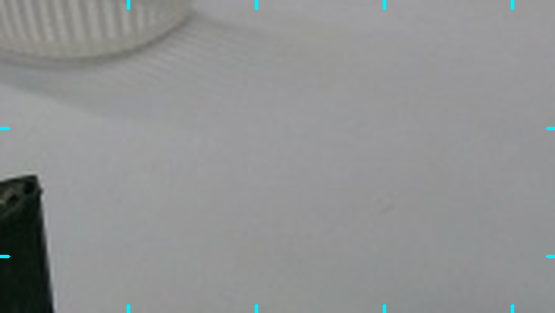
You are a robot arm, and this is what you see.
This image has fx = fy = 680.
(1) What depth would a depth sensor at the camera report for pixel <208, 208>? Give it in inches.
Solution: 9.4 in
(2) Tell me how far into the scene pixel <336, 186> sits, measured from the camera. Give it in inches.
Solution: 9.8 in
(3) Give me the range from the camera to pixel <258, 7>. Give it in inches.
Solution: 14.3 in
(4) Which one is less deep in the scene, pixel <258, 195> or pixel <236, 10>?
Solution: pixel <258, 195>
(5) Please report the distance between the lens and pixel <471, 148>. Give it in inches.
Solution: 10.4 in
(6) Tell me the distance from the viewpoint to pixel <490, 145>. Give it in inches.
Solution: 10.5 in
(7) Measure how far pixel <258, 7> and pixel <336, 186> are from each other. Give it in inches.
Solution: 5.9 in
